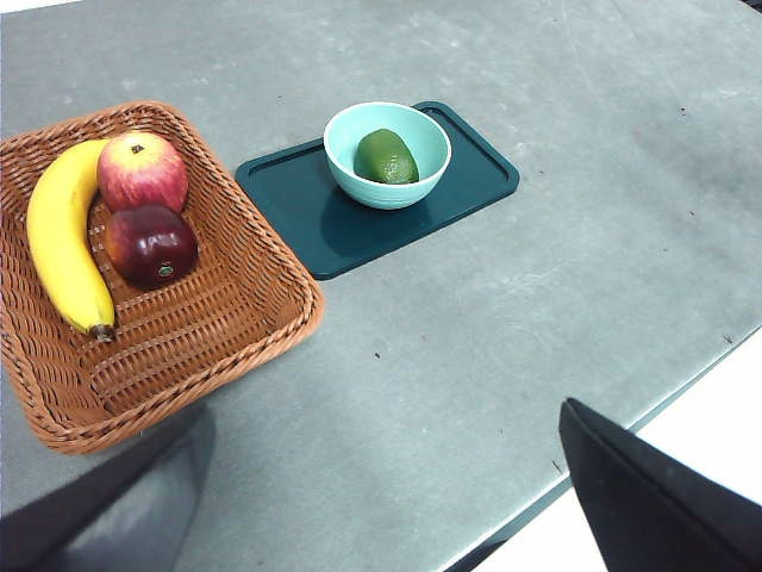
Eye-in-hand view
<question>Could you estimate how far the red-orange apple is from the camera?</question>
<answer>42.2 centimeters</answer>
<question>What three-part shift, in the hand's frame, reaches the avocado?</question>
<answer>left: 0.3 centimeters, up: 0.8 centimeters and forward: 40.6 centimeters</answer>
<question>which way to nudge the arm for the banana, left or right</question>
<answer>left</answer>
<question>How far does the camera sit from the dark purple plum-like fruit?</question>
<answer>40.0 centimeters</answer>
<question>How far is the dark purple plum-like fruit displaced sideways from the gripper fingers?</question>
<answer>left: 17.7 centimeters</answer>
